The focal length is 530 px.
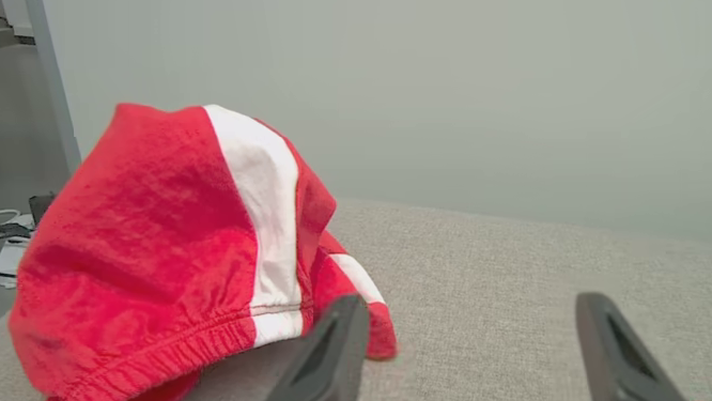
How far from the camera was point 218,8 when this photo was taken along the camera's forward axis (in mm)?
697

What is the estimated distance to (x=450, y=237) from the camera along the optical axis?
40.3 centimetres

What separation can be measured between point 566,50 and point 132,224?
0.532 metres

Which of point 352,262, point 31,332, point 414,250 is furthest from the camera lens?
point 414,250

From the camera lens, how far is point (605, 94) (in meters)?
0.617

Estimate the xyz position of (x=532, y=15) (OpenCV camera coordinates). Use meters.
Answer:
(0.205, -0.218, 0.606)

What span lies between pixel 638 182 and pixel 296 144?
0.460 metres

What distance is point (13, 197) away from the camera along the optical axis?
143.6 centimetres

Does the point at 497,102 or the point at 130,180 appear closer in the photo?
the point at 130,180

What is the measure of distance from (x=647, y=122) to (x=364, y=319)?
64.1 centimetres

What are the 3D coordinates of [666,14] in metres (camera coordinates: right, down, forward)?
(0.356, -0.220, 0.564)

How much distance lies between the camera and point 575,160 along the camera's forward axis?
659 millimetres

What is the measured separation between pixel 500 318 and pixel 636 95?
452 mm

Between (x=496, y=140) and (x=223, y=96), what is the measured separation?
35.4cm

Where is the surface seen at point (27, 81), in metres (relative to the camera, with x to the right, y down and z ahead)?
(-1.216, -0.442, 2.322)

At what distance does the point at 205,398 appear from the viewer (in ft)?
0.840

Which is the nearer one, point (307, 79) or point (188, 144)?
point (188, 144)

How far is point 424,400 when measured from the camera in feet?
0.795

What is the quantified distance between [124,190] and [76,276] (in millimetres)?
42

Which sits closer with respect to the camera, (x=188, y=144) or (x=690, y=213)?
(x=188, y=144)

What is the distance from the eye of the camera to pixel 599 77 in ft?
2.005

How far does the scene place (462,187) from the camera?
71.5 cm

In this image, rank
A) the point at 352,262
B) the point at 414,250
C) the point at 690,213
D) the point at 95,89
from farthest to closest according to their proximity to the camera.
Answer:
the point at 95,89, the point at 690,213, the point at 414,250, the point at 352,262
